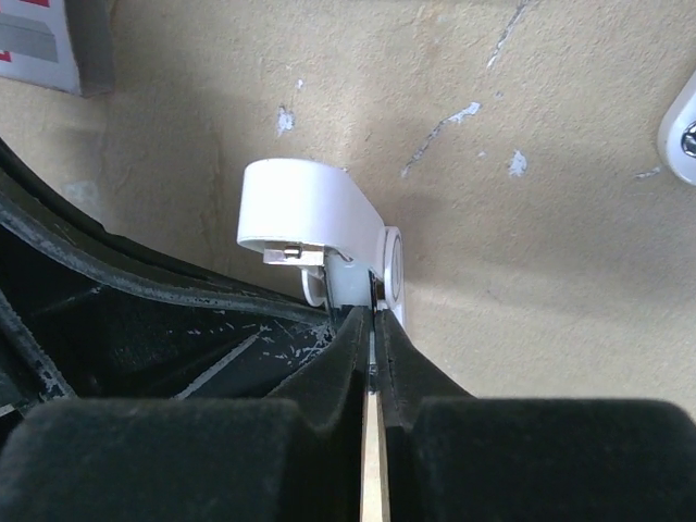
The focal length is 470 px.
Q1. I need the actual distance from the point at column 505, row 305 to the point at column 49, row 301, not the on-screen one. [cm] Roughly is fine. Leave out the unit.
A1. 13

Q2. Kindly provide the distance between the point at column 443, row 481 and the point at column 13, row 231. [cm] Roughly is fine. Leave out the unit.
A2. 9

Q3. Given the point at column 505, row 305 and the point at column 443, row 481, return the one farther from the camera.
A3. point at column 505, row 305

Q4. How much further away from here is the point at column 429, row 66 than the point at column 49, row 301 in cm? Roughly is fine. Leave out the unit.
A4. 2

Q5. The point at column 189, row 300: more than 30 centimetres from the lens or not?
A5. No.

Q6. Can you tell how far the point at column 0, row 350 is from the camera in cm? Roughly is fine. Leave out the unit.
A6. 9

